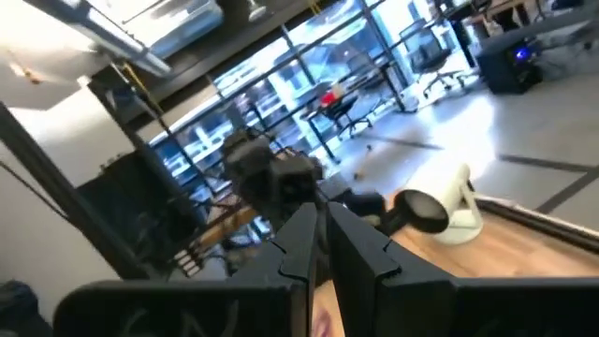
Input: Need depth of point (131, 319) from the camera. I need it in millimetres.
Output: 33 millimetres
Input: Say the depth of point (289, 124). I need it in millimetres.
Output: 4575 millimetres
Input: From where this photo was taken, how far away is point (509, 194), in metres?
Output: 2.020 metres
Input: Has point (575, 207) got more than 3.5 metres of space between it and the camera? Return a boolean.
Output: false
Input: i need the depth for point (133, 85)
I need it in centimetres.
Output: 412.5 centimetres
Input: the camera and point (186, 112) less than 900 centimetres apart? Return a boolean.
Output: true
